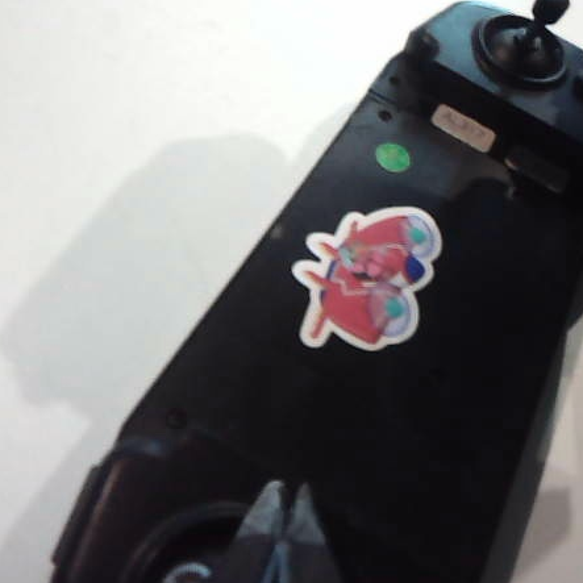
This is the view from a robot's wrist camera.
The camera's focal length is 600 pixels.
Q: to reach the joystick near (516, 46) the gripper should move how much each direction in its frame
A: Move 2 inches right, 2 inches up and 5 inches forward.
